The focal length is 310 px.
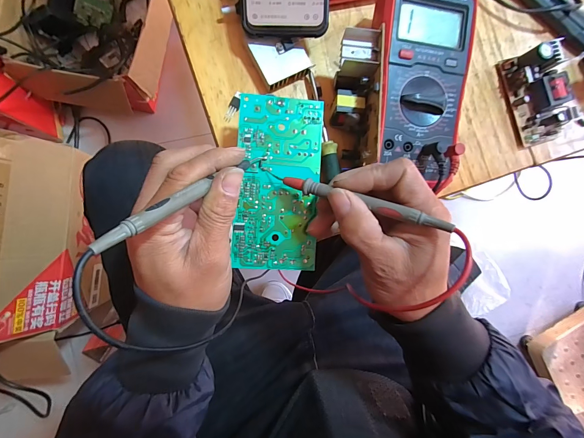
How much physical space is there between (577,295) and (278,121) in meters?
1.227

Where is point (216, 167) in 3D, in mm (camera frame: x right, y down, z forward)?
(-52, -36, 211)

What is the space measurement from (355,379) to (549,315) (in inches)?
37.25

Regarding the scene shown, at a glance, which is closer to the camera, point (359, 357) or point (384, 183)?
point (384, 183)

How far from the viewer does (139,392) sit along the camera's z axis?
0.219 m

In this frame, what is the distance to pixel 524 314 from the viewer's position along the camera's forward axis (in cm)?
97.2

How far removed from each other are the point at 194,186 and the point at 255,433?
31.4cm

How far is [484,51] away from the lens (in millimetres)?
341

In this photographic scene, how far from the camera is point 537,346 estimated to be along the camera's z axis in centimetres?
88.6

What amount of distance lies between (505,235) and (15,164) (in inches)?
47.62

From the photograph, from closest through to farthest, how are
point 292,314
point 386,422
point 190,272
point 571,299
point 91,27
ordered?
1. point 190,272
2. point 386,422
3. point 292,314
4. point 91,27
5. point 571,299

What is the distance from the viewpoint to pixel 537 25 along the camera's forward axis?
35.1cm

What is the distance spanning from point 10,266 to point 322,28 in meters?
0.534

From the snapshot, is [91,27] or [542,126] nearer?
[542,126]

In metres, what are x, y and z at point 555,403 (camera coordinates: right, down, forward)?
(0.238, 0.167, 0.279)

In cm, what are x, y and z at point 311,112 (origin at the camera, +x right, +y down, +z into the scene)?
(1.7, -9.2, 26.6)

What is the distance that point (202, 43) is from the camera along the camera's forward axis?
0.297 meters

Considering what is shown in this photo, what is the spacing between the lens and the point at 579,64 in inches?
14.04

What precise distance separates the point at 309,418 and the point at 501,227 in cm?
92.2

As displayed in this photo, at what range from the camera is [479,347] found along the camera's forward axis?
0.830 ft

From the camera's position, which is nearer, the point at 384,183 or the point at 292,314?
the point at 384,183

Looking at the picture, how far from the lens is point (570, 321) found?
914 millimetres

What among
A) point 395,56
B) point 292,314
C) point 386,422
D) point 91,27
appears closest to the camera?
point 395,56
